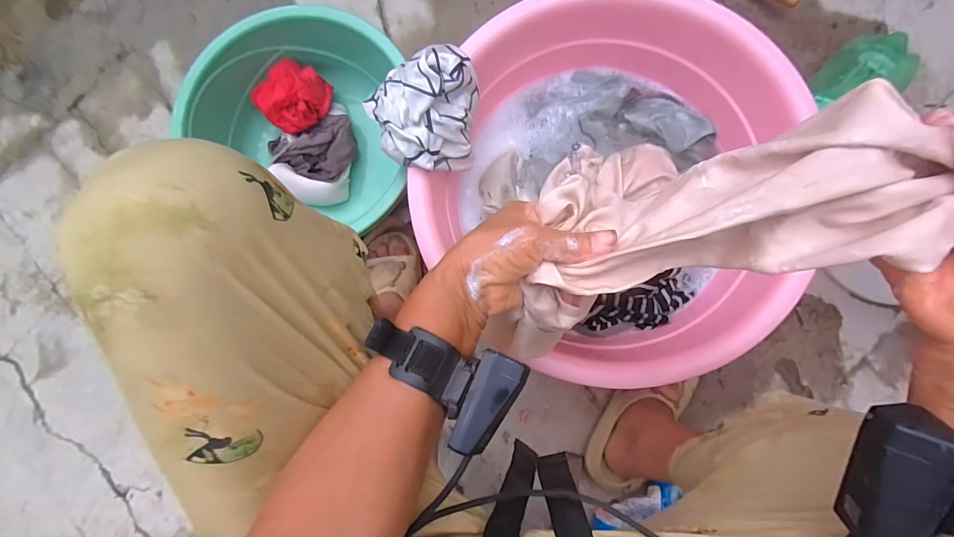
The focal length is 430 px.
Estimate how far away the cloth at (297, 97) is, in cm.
68.3
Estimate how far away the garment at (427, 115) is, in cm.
50.8
